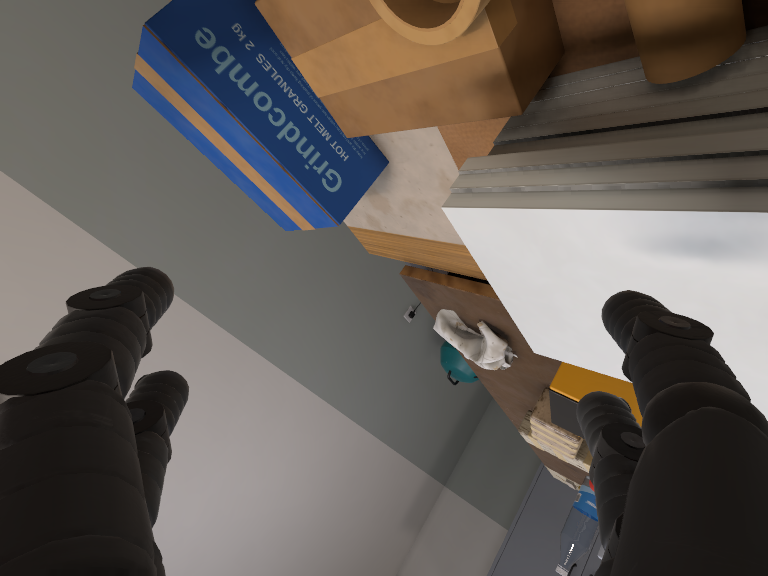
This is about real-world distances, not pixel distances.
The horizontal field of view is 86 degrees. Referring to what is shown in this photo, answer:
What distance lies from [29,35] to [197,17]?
1.252 metres

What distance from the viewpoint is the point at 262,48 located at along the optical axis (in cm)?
48.9

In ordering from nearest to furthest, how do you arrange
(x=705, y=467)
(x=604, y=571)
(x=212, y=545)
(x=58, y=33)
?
(x=705, y=467) → (x=604, y=571) → (x=58, y=33) → (x=212, y=545)

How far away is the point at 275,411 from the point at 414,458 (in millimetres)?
1386

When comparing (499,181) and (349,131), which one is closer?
(499,181)

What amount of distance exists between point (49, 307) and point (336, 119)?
1.469 m

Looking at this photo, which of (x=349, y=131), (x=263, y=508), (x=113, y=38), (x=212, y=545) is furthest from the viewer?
(x=263, y=508)

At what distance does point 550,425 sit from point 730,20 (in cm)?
79.0

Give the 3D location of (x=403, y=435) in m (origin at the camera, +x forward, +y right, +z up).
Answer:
(2.918, 0.139, -1.048)

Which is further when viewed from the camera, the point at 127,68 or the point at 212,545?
the point at 212,545

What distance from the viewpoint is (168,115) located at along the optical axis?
591 mm

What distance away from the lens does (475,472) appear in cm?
340.0

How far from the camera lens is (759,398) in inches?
11.08

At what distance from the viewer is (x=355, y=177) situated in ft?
1.880

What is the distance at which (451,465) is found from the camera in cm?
346.4

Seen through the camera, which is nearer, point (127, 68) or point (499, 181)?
point (499, 181)

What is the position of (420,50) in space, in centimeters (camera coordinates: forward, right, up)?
(31.0, 2.8, 17.9)

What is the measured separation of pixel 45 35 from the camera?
1.255 metres

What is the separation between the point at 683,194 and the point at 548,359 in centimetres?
63.1

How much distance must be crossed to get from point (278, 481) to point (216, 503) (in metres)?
0.336

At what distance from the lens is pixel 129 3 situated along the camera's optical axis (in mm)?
1376

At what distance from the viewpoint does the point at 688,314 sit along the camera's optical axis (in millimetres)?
254

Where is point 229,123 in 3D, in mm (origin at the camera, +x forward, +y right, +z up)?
(494, -186, 198)
